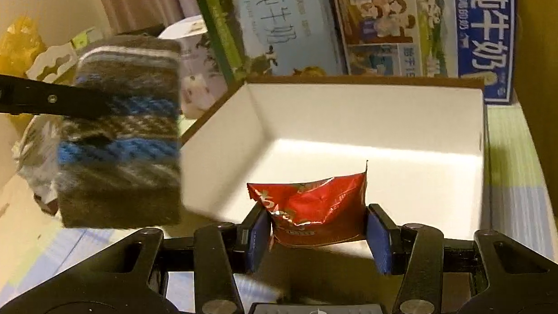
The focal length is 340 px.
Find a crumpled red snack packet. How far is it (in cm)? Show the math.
Location: (318, 210)
Endpoints: (307, 182), (315, 246)
Span in the image = √((315 - 307)² + (246 - 182)²) = 64 px
Real span ≈ 2.6 cm
Depth = focal length · real span / span in the image = 340 · 2.6 / 64 = 13.8 cm
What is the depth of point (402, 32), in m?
0.492
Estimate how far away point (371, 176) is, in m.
0.441
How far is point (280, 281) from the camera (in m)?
0.308
